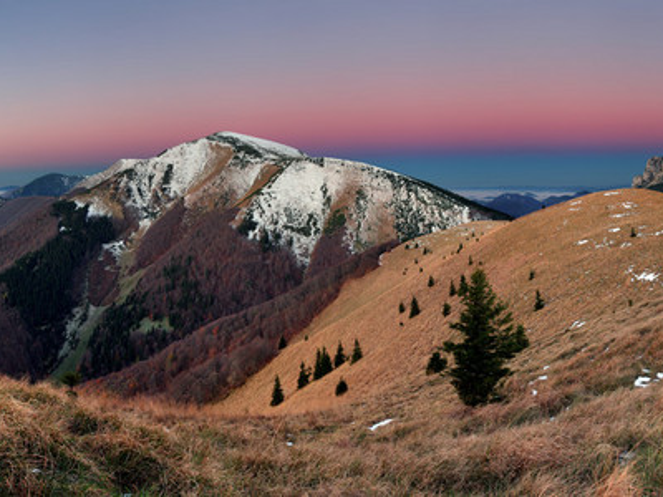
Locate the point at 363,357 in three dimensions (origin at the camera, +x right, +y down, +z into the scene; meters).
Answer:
(3.89, 11.67, 44.52)

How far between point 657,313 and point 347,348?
126ft

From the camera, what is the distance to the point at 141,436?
24.7 ft

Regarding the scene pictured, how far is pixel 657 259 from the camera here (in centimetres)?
2970

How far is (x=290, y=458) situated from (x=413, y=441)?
12.2ft

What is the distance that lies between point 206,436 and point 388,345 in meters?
34.0

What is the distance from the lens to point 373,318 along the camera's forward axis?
2244 inches

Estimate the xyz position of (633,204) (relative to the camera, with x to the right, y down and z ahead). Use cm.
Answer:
(4072, -578, 5009)

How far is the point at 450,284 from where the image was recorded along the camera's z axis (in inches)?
2011

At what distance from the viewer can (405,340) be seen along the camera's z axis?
40.5 metres

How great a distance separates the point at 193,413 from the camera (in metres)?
12.4

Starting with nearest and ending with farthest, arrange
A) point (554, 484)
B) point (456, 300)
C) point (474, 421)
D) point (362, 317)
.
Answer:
point (554, 484) → point (474, 421) → point (456, 300) → point (362, 317)

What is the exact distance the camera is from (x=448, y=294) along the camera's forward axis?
4859 centimetres

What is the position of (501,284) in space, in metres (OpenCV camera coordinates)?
(18.84, 4.01, 43.21)

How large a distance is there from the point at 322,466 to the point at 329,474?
39 cm

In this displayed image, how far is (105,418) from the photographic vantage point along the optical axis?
794 cm

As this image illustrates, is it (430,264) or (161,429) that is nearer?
(161,429)

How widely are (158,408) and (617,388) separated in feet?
43.0

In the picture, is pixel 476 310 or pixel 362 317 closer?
pixel 476 310

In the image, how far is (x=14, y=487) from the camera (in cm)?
551

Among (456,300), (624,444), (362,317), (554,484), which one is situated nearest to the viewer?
(554,484)

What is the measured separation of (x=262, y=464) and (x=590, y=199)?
66.7m

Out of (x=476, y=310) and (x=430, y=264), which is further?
(x=430, y=264)
